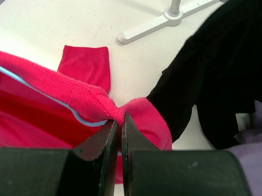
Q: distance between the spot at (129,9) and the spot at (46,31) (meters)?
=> roughly 0.270 meters
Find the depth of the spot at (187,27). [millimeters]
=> roughly 564 millimeters
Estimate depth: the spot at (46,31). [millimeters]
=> roughly 578 millimeters
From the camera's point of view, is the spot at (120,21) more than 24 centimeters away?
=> yes
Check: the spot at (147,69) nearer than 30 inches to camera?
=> yes
